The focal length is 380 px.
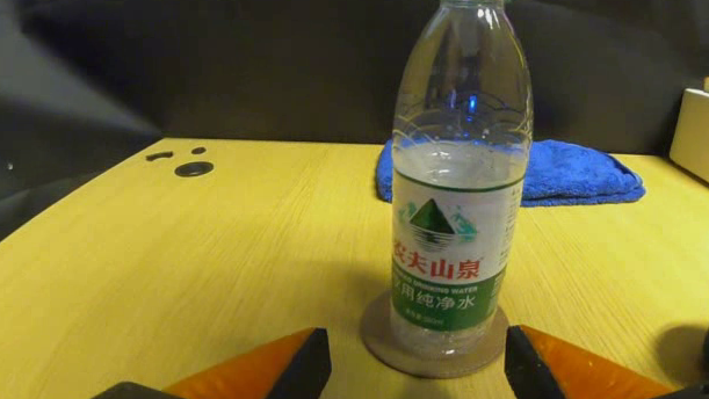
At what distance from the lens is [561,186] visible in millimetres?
378

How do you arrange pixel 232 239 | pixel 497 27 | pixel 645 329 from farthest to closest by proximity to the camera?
pixel 232 239, pixel 645 329, pixel 497 27

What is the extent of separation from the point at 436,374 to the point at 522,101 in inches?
7.01

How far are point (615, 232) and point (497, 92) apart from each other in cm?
30.1

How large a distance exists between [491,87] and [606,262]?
0.258 meters

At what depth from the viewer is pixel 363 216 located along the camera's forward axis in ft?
1.254

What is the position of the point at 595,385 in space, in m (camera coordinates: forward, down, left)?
(0.088, 0.073, -0.074)

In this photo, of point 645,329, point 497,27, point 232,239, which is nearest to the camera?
point 497,27

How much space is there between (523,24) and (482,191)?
1.295 feet

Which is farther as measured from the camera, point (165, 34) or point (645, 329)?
point (165, 34)

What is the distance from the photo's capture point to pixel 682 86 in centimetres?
39.9

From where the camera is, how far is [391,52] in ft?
1.467

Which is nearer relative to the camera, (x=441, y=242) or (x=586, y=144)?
(x=441, y=242)

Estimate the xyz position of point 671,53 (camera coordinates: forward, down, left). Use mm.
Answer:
(365, -242, -469)

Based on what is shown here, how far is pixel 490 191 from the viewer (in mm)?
145

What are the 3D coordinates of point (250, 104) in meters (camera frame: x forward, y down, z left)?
(0.520, -0.154, 0.159)

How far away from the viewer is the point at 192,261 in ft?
1.019

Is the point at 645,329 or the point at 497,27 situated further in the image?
the point at 645,329

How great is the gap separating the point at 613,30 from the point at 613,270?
0.378 metres

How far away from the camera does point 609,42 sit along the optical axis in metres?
0.381

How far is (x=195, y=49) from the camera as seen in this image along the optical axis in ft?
1.506

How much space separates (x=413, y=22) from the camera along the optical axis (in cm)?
41.4

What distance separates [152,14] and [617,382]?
630 millimetres
